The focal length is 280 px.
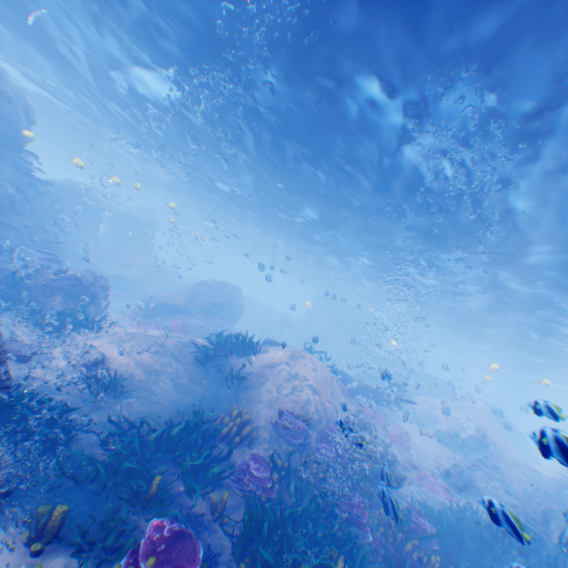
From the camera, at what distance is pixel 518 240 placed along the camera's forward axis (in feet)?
43.7

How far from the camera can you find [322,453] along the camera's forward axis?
9516 mm

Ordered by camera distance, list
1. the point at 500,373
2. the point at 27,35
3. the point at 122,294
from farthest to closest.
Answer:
the point at 500,373, the point at 122,294, the point at 27,35

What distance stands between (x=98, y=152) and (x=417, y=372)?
145 feet

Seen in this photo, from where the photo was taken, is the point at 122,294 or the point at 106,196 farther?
the point at 106,196

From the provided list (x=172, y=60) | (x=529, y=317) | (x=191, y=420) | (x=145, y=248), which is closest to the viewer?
(x=191, y=420)

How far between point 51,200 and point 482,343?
4383 centimetres

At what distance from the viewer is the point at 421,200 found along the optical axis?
13742 mm

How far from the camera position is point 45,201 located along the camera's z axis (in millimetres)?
17844

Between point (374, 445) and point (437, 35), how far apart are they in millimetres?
13235

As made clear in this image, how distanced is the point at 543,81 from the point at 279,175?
12.8 meters

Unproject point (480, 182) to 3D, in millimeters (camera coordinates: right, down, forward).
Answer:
(7647, -3953, 11047)

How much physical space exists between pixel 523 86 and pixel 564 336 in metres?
22.4

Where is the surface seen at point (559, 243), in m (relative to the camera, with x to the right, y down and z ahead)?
(11.90, -1.74, 12.27)

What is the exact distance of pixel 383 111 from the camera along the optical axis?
32.8 feet

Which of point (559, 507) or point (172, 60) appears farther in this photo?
point (559, 507)

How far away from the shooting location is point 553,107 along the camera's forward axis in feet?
24.8

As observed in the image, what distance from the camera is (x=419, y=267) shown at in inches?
845

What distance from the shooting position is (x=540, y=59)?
6.73 m

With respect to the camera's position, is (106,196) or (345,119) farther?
(106,196)

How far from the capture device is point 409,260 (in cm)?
2105

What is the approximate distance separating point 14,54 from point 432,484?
36.3 meters

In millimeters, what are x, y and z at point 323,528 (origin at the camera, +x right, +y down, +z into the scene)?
(992, 6144, 7137)
